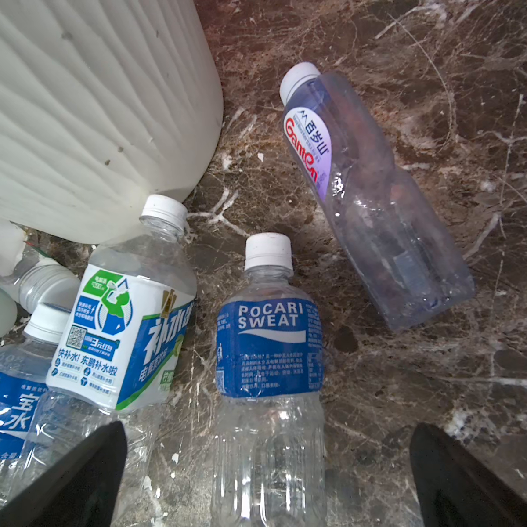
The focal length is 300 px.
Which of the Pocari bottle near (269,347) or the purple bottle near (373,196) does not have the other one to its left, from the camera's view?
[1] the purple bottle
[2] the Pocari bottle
2
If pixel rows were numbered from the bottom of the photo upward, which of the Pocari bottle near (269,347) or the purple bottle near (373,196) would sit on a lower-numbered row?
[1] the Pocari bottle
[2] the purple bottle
1
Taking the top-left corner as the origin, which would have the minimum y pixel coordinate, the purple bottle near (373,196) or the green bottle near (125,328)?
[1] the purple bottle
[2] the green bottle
1
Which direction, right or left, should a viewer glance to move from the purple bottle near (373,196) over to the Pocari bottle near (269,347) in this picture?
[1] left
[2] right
1
